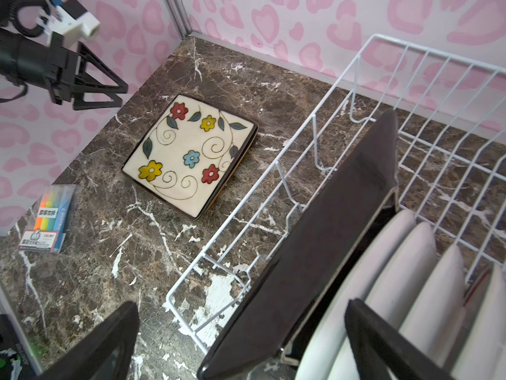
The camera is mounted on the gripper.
Query: The square flowered plate @ (184,160) is on the left or the right of the end effector? Tell me briefly.
Result: Aligning the TCP with the square flowered plate @ (184,160) requires a shift to the left.
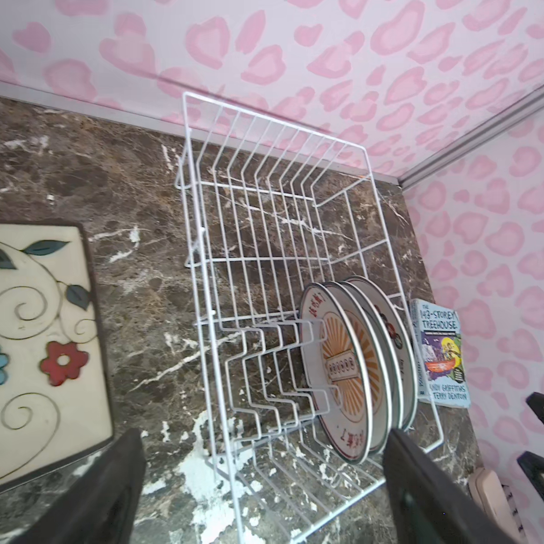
Query: The outermost round plate @ (334,365) is on the left or the right of the end effector? Tell me briefly.
Result: Aligning the TCP with the outermost round plate @ (334,365) requires a shift to the right.
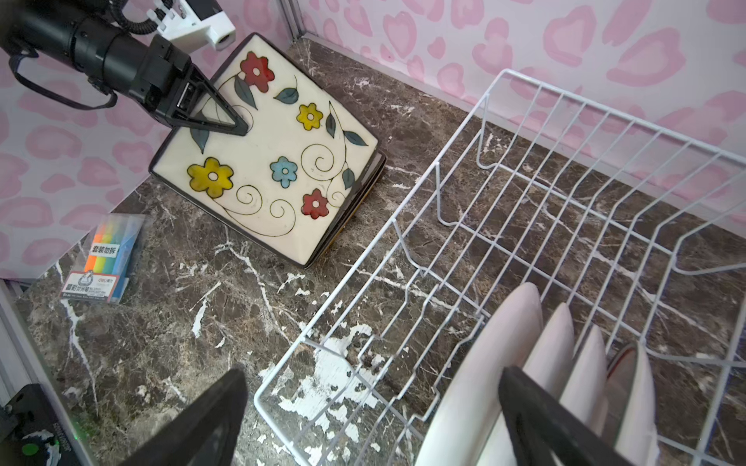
Query: The dish rack @ (511,212) is on the left or the right of the end effector? Tell me briefly.
Result: Aligning the TCP with the dish rack @ (511,212) requires a shift to the right.
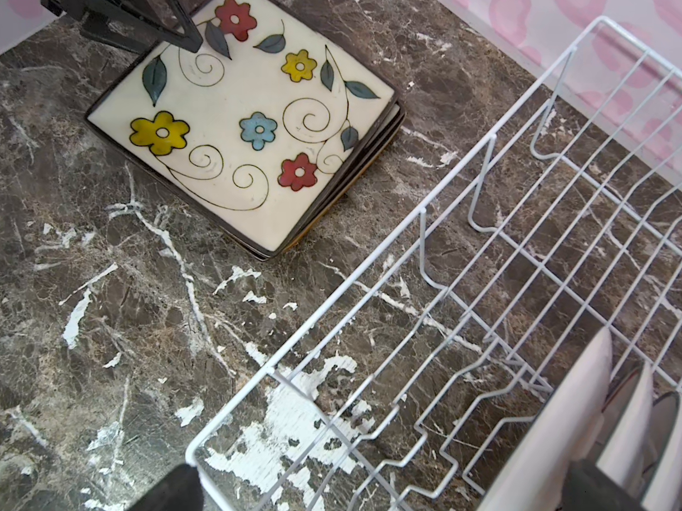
Query: The dish rack @ (393,427) is on the left or the right of the end effector? Tell me briefly.
Result: Aligning the TCP with the dish rack @ (393,427) requires a shift to the right.
